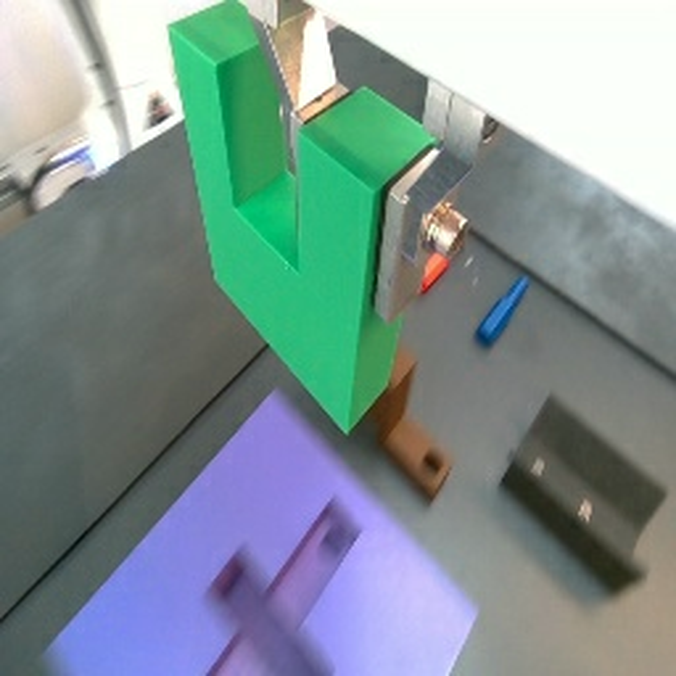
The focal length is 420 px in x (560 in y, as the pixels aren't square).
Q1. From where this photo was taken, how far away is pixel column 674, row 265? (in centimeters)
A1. 48.3cm from the camera.

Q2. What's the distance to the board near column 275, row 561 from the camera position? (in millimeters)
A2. Roughly 334mm.

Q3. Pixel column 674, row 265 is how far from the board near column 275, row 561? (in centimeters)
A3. 51.4cm

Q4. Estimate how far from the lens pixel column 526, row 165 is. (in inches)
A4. Close to 21.9in.

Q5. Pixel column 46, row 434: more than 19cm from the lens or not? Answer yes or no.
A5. yes

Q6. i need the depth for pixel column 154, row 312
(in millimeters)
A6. I'd say 420mm.

